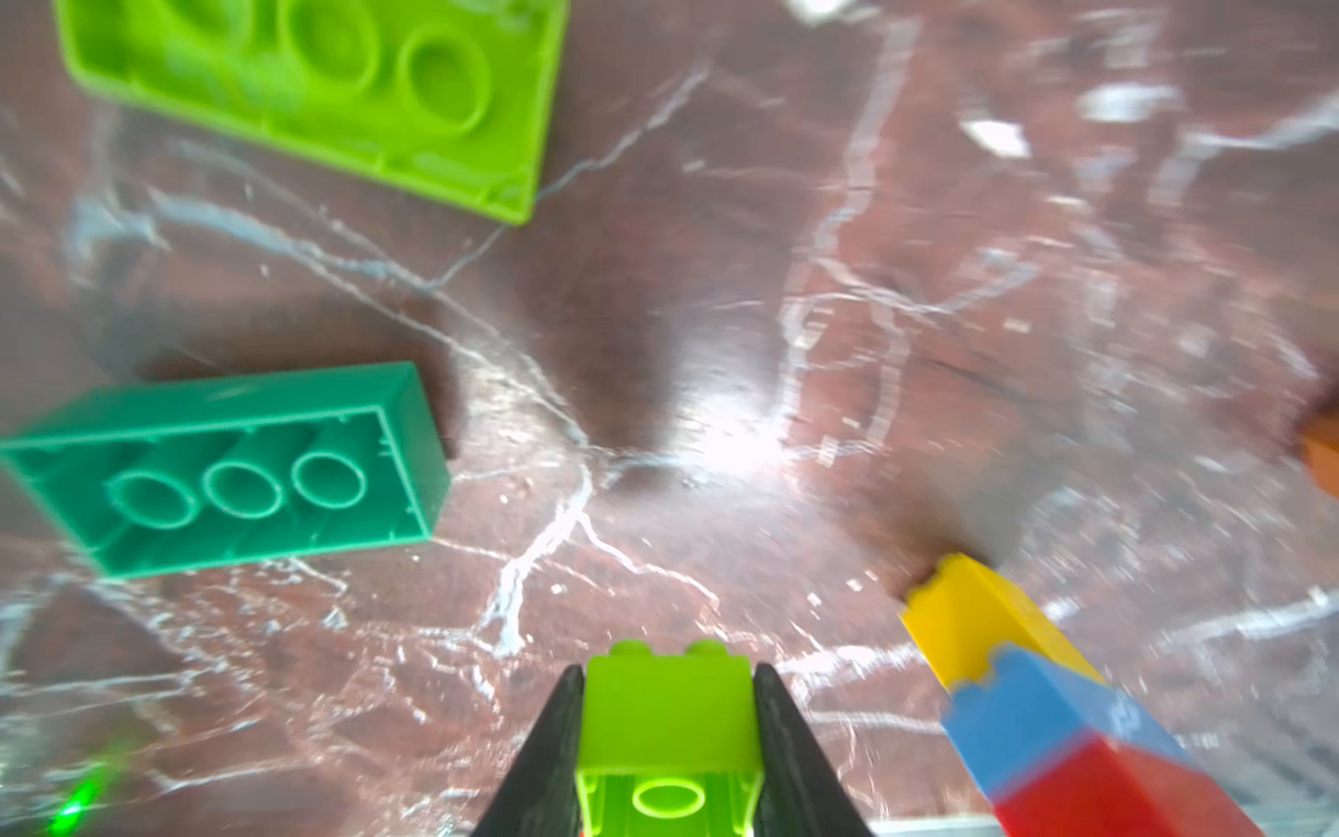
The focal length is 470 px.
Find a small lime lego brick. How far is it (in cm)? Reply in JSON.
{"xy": [671, 754], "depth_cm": 7.6}
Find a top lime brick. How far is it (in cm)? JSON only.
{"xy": [406, 91], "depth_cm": 7.5}
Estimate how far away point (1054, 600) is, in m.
0.192
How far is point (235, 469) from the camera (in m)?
0.093
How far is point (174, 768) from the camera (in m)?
0.161
